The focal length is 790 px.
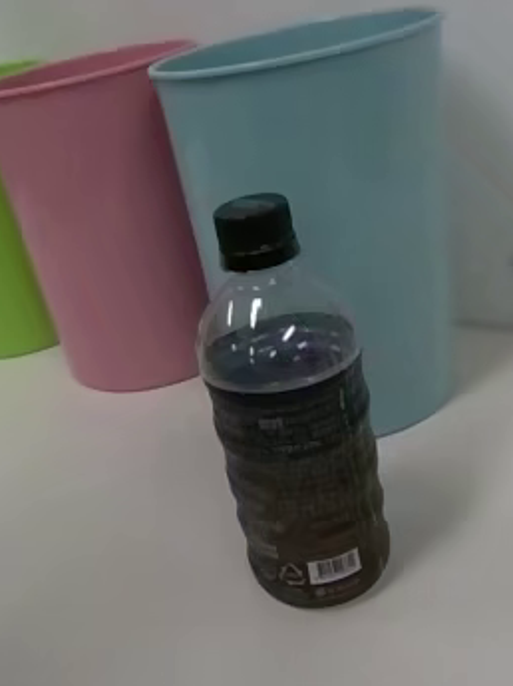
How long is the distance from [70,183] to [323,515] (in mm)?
297

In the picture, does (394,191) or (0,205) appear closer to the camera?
(394,191)

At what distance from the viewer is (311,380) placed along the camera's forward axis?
0.998 ft

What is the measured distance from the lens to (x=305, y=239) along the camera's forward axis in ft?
1.377

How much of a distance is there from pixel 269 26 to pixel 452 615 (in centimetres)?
42.1

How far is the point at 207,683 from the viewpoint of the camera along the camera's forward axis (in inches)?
12.93

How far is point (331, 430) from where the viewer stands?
31.5 centimetres

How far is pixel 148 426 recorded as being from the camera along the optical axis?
1.757 ft

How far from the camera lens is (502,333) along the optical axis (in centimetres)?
56.6

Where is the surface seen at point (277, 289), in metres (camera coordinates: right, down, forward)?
(0.008, -0.020, 0.307)

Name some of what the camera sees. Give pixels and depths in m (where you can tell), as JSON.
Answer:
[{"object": "small clear PET bottle", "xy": [295, 412]}, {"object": "pink bin", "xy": [104, 215], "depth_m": 0.525}, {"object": "light blue bin", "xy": [327, 205], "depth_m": 0.411}]

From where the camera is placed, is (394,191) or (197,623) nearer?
(197,623)

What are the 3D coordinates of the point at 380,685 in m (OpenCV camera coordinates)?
(0.051, 0.141, 0.313)

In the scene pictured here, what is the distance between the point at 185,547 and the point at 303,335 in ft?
0.540

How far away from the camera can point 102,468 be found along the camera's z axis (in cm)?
49.8

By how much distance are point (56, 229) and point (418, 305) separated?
0.250 m

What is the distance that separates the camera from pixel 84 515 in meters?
0.456

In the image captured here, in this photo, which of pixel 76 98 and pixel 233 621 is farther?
pixel 76 98
